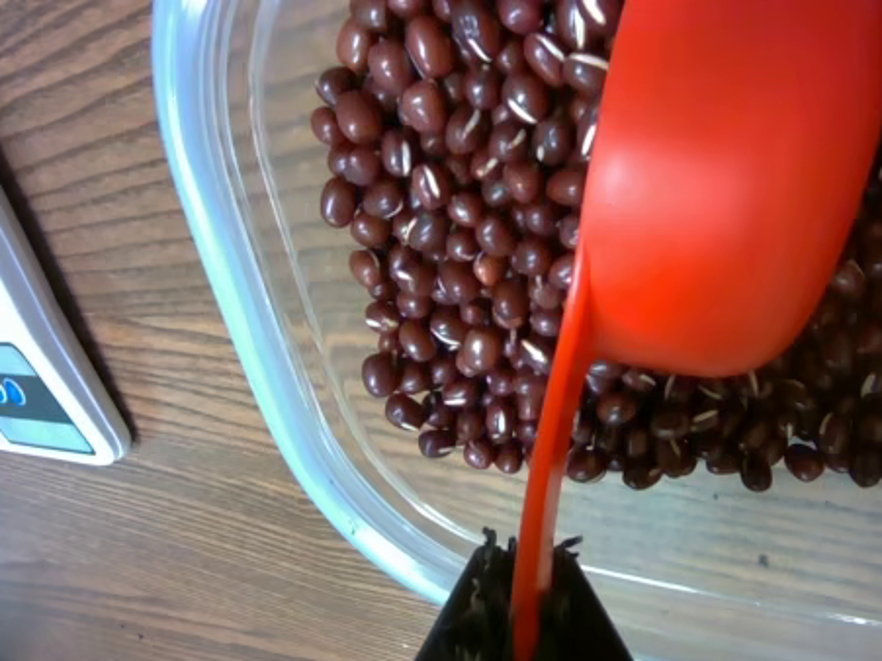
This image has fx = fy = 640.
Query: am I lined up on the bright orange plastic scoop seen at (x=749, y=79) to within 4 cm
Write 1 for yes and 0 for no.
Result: 0
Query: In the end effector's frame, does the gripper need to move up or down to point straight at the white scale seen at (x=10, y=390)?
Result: down
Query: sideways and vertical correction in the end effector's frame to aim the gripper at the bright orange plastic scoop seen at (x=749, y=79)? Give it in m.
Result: 0.024 m right; 0.069 m up
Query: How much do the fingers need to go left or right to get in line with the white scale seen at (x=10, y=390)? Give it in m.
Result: 0.215 m left
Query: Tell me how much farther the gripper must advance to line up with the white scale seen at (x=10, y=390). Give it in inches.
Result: approximately 6.0 in
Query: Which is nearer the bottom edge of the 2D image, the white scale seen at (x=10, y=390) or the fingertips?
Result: the fingertips
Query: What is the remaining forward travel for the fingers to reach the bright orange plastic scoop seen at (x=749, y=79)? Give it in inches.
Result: approximately 0.3 in
